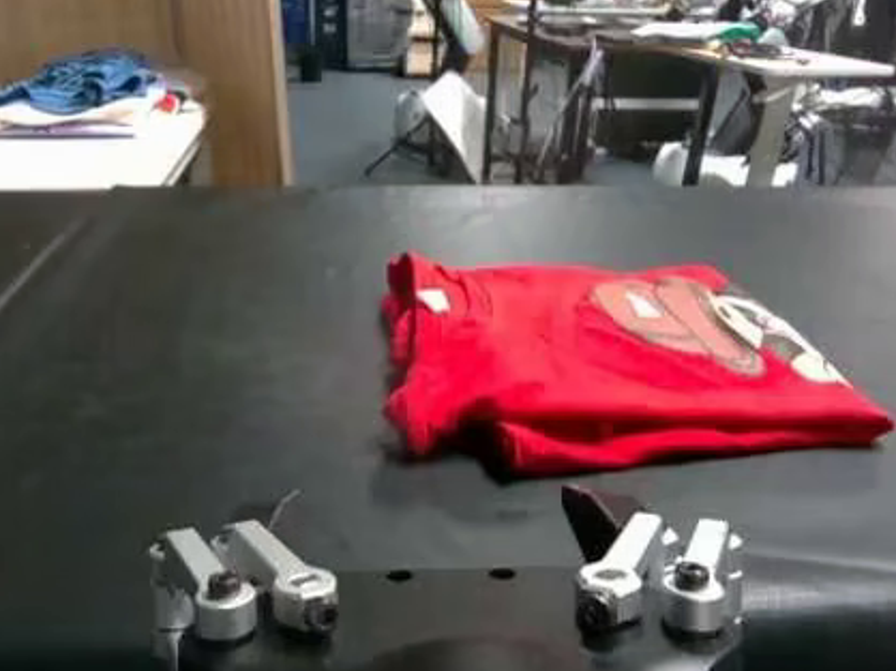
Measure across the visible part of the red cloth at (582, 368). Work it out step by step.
Actual size ≈ 26.6 cm
Edge pixels: (393, 361), (840, 378)
Size in pixels = √((840 − 393)² + (378 − 361)²) = 447 px
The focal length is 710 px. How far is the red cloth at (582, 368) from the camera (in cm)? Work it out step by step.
Distance from the camera = focal length × actual size ÷ size in pixels = 710 × 26.6 ÷ 447 = 42.3 cm
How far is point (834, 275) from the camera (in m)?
0.598
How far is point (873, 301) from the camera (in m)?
0.554
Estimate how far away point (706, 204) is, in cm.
74.4
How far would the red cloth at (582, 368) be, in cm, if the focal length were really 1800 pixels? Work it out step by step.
Distance from the camera = focal length × actual size ÷ size in pixels = 1800 × 26.6 ÷ 447 = 107.1 cm
